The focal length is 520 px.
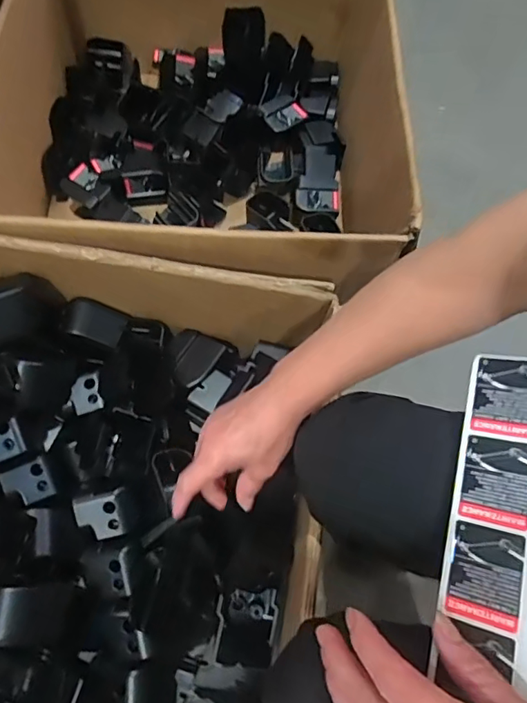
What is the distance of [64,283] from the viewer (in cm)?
59.2

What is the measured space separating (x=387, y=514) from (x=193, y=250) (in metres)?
0.340

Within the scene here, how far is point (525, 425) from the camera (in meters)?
0.325

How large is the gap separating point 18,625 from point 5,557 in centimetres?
6.3

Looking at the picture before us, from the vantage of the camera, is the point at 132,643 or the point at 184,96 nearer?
the point at 132,643

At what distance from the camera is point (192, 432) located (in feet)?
2.189

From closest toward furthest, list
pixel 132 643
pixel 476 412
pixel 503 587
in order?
pixel 503 587 < pixel 476 412 < pixel 132 643

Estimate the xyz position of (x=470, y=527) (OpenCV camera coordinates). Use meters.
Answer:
(0.116, 0.100, 0.316)

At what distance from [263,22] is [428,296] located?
0.818 meters

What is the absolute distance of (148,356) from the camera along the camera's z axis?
24.51 inches

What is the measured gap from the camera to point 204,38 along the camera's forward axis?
3.149 ft

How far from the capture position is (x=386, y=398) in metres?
0.417

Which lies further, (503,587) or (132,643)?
(132,643)

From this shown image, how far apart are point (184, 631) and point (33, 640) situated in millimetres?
147

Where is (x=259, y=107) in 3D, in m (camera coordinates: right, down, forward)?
(-0.012, -0.443, 0.926)

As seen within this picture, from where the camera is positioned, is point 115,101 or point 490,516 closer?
point 490,516

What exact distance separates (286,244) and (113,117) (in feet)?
1.744

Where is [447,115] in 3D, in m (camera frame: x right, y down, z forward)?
(0.365, -0.478, 1.080)

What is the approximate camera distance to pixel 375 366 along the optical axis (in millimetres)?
372

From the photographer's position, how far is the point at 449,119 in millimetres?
1083

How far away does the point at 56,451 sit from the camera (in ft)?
1.984

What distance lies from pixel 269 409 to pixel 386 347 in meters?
0.099

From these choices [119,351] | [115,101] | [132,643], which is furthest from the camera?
[115,101]
